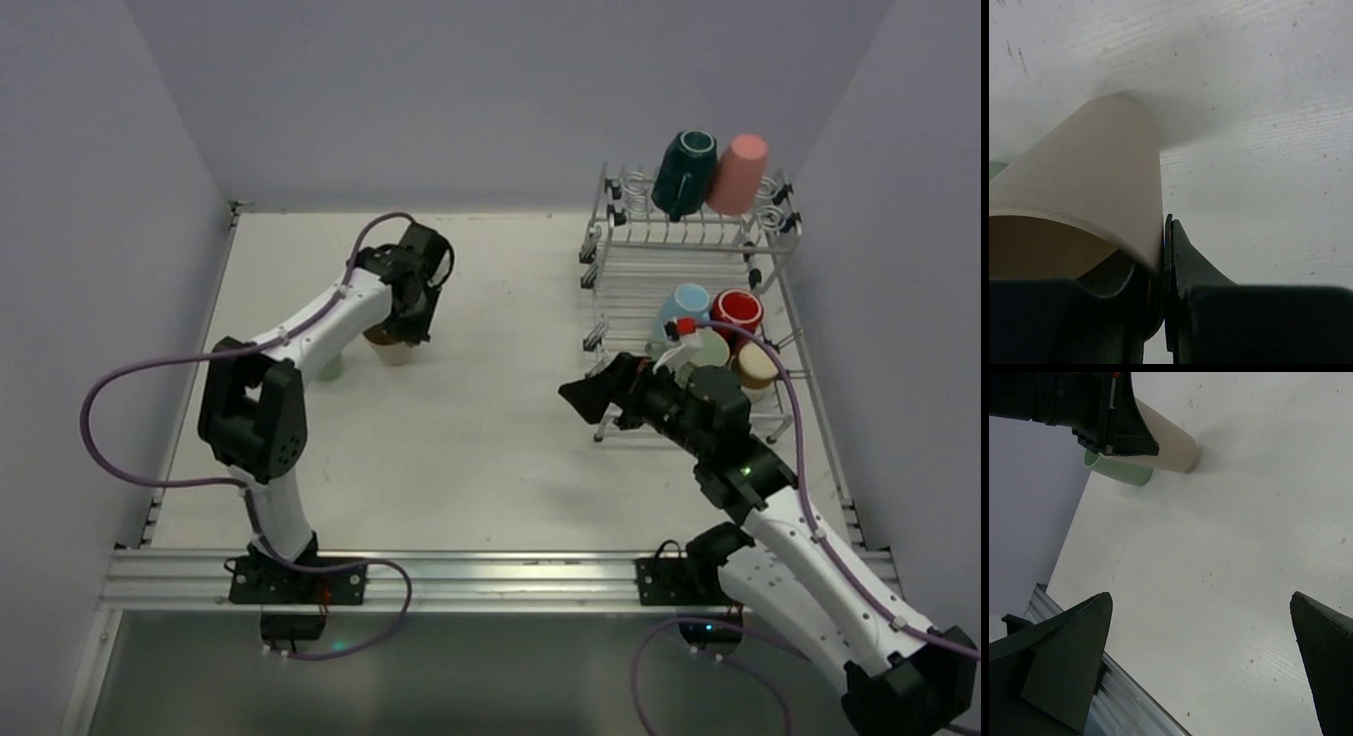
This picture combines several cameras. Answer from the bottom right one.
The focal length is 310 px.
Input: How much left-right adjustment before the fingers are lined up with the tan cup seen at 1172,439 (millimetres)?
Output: Should be 41 millimetres to the left.
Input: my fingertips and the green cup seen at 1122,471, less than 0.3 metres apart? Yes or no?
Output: no
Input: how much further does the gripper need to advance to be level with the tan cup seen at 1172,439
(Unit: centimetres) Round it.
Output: Still 31 centimetres.
